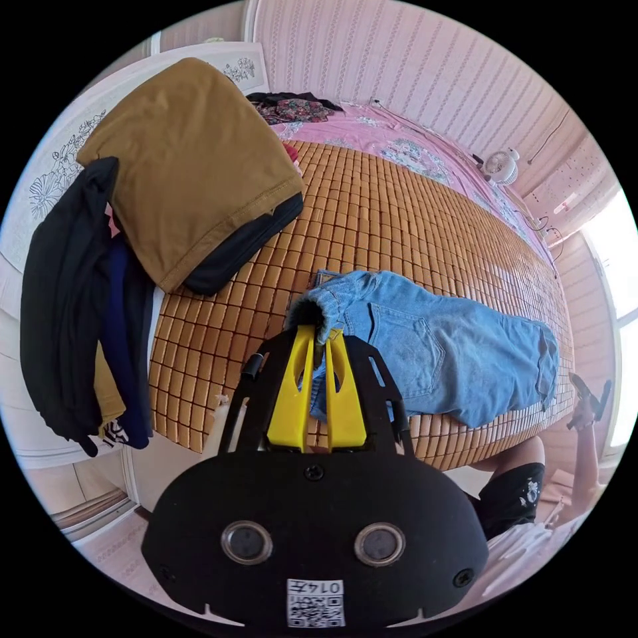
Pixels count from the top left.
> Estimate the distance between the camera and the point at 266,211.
21.9 cm
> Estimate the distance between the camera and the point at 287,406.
7.2 cm
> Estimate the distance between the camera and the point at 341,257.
34.8 cm
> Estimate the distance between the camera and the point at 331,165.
43.7 cm
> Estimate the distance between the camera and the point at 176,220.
17.1 cm
